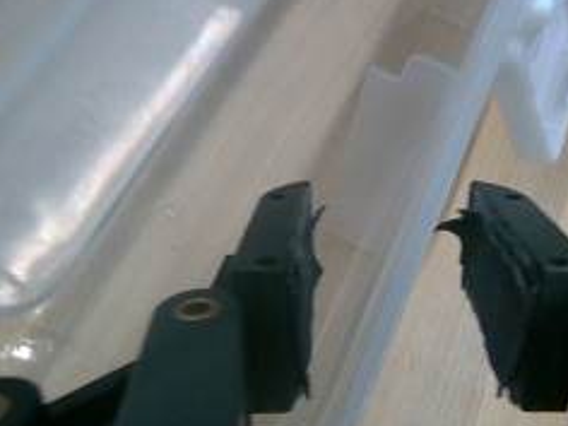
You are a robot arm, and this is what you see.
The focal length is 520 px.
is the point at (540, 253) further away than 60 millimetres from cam Yes.
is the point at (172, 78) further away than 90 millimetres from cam Yes.
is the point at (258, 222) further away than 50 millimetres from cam Yes.
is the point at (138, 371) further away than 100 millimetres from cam No.
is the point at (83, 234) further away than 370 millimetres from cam No.
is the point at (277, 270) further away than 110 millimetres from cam No.
